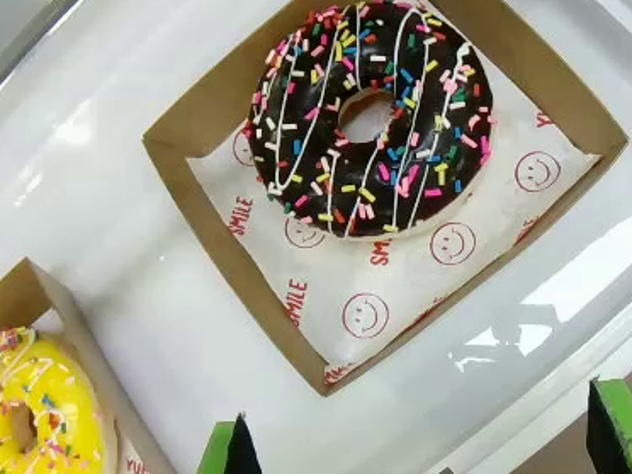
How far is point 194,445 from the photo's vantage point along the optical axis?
0.849ft

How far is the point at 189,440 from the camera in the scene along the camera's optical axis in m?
0.260

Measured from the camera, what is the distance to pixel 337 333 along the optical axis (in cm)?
23.4

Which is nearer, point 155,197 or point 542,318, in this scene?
point 542,318

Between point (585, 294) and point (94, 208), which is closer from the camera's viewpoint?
point (585, 294)

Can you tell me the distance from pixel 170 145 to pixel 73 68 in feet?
0.315

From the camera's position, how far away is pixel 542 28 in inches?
8.89

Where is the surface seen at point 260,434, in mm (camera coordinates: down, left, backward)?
(83, 24, -250)

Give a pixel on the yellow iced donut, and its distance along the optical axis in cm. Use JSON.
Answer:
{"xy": [33, 422], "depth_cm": 26.3}

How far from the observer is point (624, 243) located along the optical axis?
213mm

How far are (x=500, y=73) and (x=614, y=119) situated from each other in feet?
0.179

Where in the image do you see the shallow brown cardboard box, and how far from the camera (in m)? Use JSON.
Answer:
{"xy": [226, 247], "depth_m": 0.241}

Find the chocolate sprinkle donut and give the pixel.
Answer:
(367, 118)

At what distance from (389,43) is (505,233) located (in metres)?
0.083

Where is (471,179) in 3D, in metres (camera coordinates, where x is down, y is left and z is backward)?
(-0.020, -0.054, -0.210)

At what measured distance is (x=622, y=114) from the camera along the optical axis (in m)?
0.215

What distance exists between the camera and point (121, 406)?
0.254 m

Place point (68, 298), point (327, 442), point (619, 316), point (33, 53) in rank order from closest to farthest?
1. point (619, 316)
2. point (327, 442)
3. point (68, 298)
4. point (33, 53)

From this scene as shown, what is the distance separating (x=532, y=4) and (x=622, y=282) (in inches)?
4.61

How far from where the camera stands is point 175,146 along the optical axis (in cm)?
25.5
